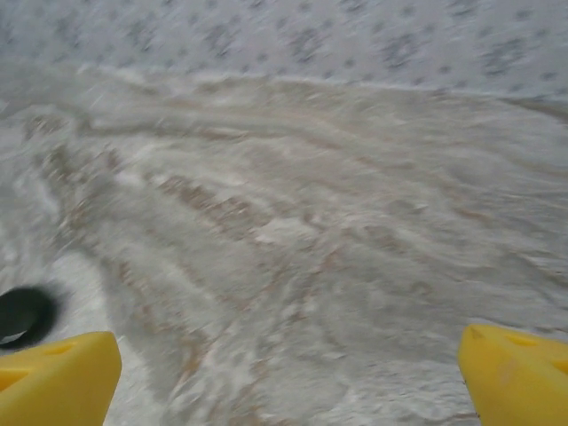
3D dist pixel (x=393, y=265) to pixel (x=226, y=244) (millimeters) ... 142
3D dist pixel (x=384, y=285) to pixel (x=182, y=331) (millimeters) ... 159
pixel (x=384, y=285) distance from viewpoint (millimeters) ... 271
far object pixel (x=226, y=244) vs pixel (x=67, y=374) ... pixel (x=226, y=244)
camera distance difference pixel (x=382, y=96) vs pixel (x=393, y=265) (millimeters) ... 140
pixel (x=297, y=145) depth value (millimeters) ... 375
pixel (x=182, y=331) observed depth (millimeters) ... 258
